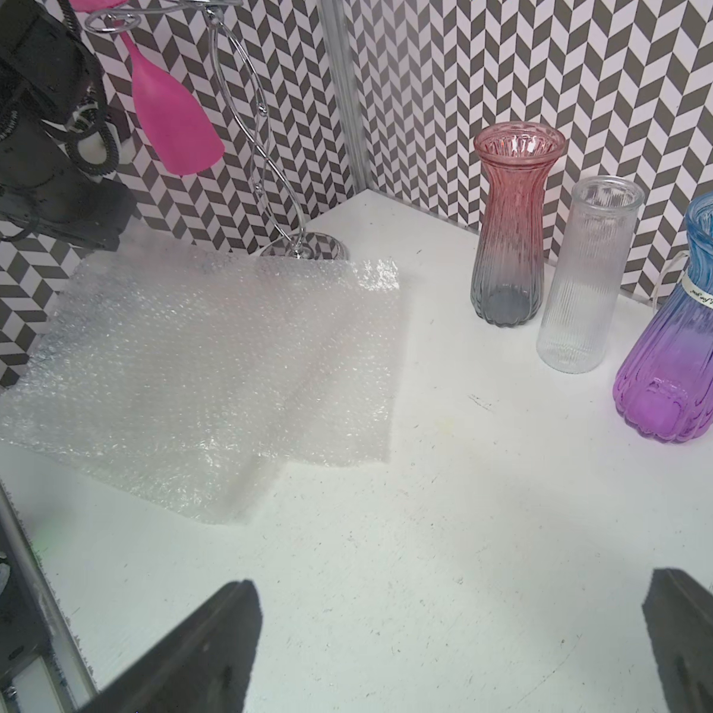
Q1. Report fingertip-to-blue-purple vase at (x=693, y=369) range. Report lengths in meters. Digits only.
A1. 0.363

